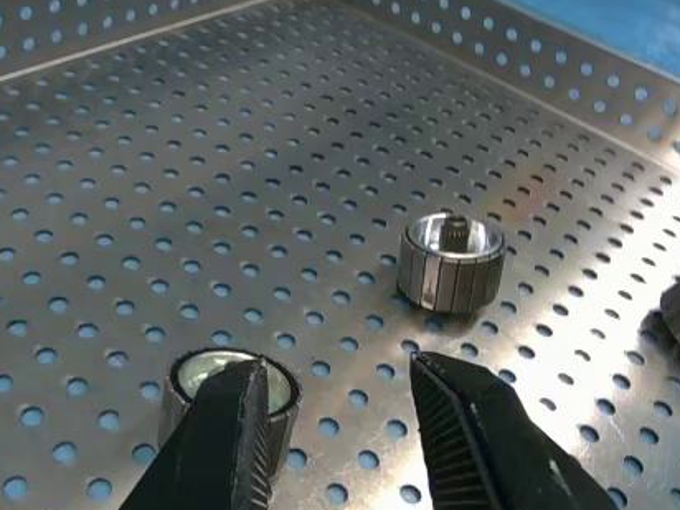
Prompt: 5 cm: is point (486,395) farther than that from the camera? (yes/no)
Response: Yes.

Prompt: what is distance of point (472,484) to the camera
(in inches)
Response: 2.9 in.

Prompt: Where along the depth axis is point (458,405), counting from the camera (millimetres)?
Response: 82 mm.

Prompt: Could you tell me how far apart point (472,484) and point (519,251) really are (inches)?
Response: 8.5 in.

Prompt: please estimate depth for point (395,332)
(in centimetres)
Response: 23.0 cm.

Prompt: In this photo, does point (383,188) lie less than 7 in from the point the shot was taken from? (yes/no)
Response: No.

